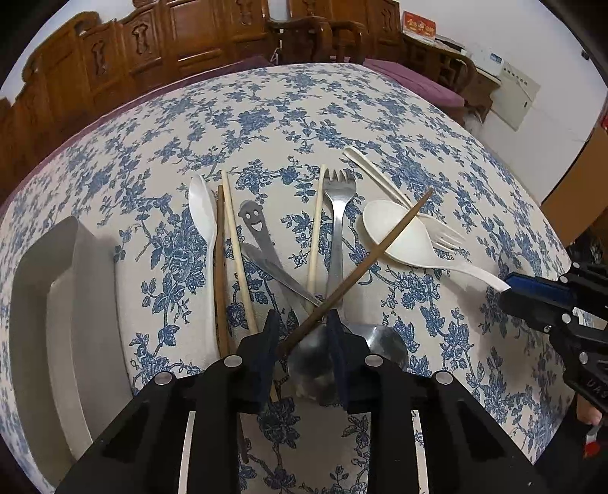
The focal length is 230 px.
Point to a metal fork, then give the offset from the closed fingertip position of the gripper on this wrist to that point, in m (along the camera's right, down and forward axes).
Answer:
(338, 213), offset (0.028, -0.071, 0.052)

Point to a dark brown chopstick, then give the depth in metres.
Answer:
(365, 262), 0.159 metres

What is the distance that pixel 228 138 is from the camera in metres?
0.238

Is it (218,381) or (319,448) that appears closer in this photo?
(218,381)

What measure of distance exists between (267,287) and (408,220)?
122 millimetres

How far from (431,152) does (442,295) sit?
0.201 metres

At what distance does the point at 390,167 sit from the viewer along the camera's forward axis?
0.223 metres

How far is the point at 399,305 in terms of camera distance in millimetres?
151

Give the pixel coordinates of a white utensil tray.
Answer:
(57, 304)

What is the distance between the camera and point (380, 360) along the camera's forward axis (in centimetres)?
7.6

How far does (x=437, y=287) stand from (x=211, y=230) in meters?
0.180

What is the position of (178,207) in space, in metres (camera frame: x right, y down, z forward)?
(-0.112, -0.046, 0.185)

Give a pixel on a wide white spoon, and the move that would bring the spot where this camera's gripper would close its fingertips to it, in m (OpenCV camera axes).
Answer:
[414, 243], offset (0.087, -0.047, 0.038)

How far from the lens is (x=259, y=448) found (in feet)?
0.337

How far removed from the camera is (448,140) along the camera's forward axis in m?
0.274

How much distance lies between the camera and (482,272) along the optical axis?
0.140 m

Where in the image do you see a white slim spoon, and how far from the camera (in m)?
(203, 217), 0.170 m

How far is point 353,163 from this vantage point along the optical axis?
0.725 feet

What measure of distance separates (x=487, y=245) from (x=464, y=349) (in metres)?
0.113

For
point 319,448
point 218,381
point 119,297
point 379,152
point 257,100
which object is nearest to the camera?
point 218,381

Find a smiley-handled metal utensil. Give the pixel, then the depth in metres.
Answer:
(258, 232), 0.174 metres

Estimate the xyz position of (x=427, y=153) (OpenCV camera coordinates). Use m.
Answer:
(0.157, -0.133, 0.245)

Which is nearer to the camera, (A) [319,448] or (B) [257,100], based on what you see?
(A) [319,448]
